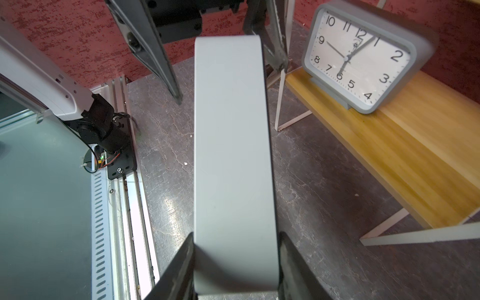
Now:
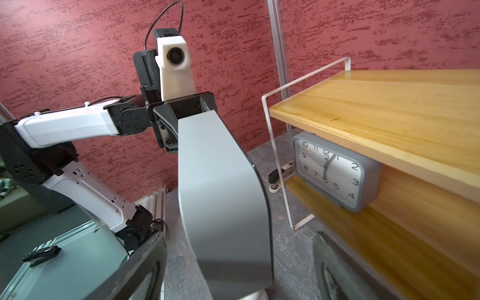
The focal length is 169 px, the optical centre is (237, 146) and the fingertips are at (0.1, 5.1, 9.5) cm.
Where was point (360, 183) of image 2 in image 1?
[396, 78]
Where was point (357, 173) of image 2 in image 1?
[394, 66]
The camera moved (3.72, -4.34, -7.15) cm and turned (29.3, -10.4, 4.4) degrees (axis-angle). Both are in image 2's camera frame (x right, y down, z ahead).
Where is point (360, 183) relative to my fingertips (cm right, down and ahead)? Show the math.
Same point in image 1: (396, 78)
Lens distortion: small
Corrected for the turn = (396, 78) rotated by (-29.3, 10.4, -4.4) degrees = (442, 149)
Disparity in x = 442 - 360 = 82 px
Pixels from centre = 442 - 237 = 205 px
Depth = (focal length * move right - pixels from centre * move ahead) / disparity = (169 * 3.72 - 205 * (-7.15)) / 82 = (628.68 - (-1465.75)) / 82 = 2094.43 / 82 = 25.5 cm
Right of the camera ~ 18.7 cm
Down from the camera ~ 5.2 cm
From the fingertips = (right, down, depth) - fingertips = (18.7, 5.2, 25.5) - (0.1, 5.1, 9.5) = (18.6, 0.1, 16.0) cm
Would the fingertips close on that exact spot? no
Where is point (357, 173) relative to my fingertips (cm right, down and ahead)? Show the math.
Same point in image 1: (394, 66)
Lens distortion: small
Corrected for the turn = (394, 66) rotated by (-29.3, 10.4, -4.4) degrees = (431, 138)
Disparity in x = 431 - 357 = 74 px
Pixels from centre = 431 - 237 = 194 px
Depth = (focal length * move right - pixels from centre * move ahead) / disparity = (169 * 3.72 - 194 * (-7.15)) / 74 = (628.68 - (-1387.1)) / 74 = 2015.78 / 74 = 27.2 cm
Right of the camera ~ 19.4 cm
Down from the camera ~ 4.1 cm
From the fingertips = (right, down, depth) - fingertips = (19.4, 4.1, 27.2) - (0.1, 5.1, 9.5) = (19.3, -1.0, 17.7) cm
Would the fingertips close on that exact spot? no
